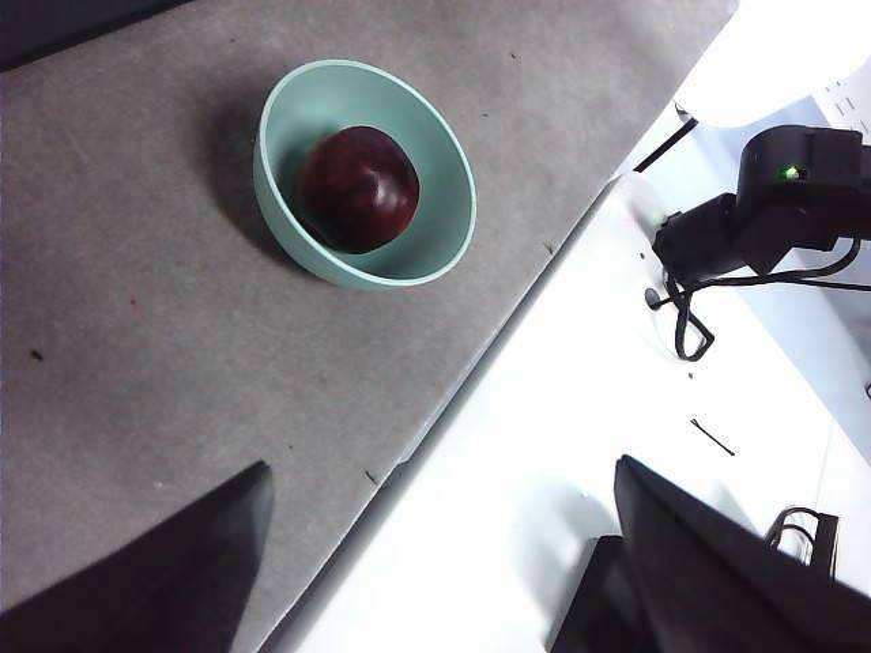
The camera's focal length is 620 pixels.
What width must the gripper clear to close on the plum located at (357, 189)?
5.9 centimeters
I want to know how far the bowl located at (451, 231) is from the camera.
33.3 centimeters
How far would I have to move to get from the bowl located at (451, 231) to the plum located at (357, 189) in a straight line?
6.0 centimeters
